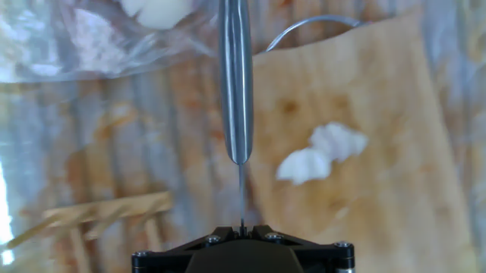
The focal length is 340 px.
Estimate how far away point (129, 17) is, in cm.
40.3
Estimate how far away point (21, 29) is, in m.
0.410
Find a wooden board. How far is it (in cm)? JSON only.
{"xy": [350, 80], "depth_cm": 40.2}
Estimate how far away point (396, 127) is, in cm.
40.8
